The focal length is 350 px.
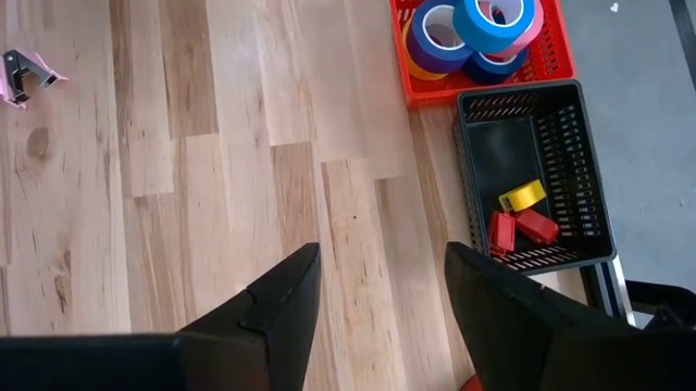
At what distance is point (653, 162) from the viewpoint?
4.335 ft

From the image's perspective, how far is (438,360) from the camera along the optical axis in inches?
12.23

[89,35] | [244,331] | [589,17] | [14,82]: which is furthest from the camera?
[589,17]

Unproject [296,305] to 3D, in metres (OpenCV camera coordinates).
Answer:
(-0.012, 0.024, 0.074)

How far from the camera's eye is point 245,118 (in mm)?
325

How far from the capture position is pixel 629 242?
49.80 inches

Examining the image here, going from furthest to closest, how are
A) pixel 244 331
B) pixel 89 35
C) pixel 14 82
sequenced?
pixel 89 35, pixel 14 82, pixel 244 331

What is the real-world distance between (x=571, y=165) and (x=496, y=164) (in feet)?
0.21

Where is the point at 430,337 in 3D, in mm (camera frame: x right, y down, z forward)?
(67, 127, 313)

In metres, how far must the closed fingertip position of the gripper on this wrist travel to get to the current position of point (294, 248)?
0.22

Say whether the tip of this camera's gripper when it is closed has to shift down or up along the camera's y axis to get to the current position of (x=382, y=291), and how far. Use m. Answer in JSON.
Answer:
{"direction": "down", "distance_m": 0.068}

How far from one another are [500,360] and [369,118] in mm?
286

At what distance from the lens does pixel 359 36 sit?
1.145 ft

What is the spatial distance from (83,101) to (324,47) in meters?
0.23

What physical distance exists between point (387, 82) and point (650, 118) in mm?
1516

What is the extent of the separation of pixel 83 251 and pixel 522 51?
0.43 metres

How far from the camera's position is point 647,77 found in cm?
137.4

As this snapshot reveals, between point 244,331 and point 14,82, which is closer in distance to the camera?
point 244,331

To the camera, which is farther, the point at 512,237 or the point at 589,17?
the point at 589,17

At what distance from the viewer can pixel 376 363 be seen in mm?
305

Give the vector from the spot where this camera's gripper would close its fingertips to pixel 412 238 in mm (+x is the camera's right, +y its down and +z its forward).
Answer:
(43, 21, 215)

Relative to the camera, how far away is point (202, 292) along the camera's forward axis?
300 mm

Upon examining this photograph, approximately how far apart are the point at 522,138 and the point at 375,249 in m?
0.18

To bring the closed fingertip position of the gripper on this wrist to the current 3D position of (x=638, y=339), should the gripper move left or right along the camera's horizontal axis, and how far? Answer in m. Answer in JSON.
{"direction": "right", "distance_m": 0.024}

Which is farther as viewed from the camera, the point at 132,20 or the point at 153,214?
the point at 132,20

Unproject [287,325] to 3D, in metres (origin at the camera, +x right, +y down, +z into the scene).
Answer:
(-0.013, 0.026, 0.069)

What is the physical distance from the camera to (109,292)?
0.29 m
